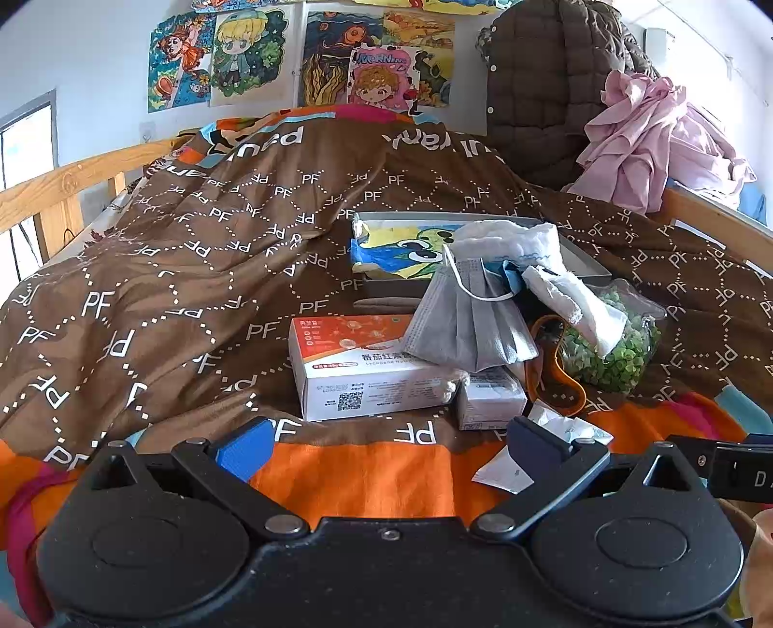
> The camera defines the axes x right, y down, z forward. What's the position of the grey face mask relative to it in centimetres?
(5.9, -0.8, 27.5)
